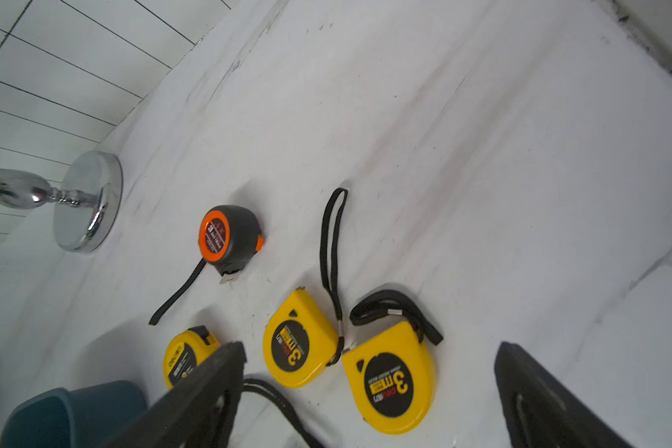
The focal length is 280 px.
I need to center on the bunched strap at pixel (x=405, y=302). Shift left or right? Right, judging by the image.
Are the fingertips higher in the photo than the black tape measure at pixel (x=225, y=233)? No.
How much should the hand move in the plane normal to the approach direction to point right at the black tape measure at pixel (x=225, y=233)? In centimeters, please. It's 13.2 centimeters left and 5.0 centimeters down in the gripper's frame.
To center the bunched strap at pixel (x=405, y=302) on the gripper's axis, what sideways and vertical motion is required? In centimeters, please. Aligning the claw with the bunched strap at pixel (x=405, y=302) in the gripper's frame takes 2.5 centimeters right and 6.6 centimeters down.
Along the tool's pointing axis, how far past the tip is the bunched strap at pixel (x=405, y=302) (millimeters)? 90 millimeters from the fingertips.
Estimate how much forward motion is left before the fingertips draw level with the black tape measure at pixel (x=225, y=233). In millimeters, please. Roughly 150 millimeters.
